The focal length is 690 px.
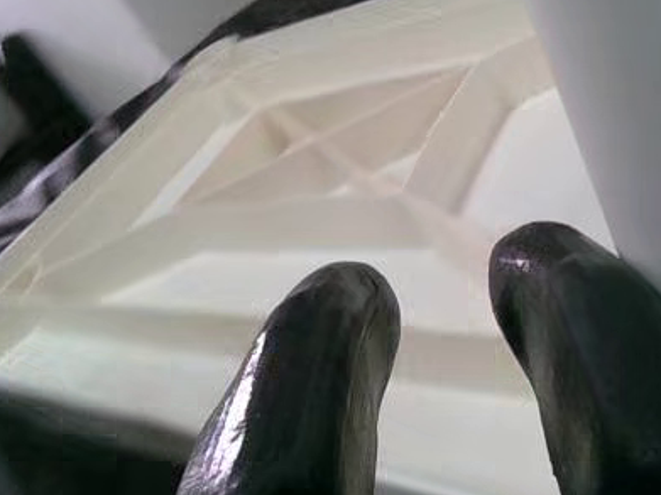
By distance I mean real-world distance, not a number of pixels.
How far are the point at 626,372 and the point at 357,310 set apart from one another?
0.105 ft

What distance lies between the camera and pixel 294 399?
0.215ft

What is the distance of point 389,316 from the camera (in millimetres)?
94

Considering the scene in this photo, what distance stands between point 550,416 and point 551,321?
0.010 meters

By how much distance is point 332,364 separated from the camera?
0.231ft

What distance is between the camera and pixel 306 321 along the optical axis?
0.076 metres

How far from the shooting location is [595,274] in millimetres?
71

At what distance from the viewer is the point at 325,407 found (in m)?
0.065

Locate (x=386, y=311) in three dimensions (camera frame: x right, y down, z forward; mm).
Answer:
(8, 9, 94)

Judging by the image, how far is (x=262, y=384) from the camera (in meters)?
0.069

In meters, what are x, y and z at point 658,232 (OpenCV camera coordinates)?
(0.037, -0.002, 0.075)

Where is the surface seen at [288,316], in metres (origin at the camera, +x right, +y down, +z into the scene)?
(-0.005, 0.008, 0.079)

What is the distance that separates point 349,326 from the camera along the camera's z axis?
78mm

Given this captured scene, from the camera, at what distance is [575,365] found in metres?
0.067
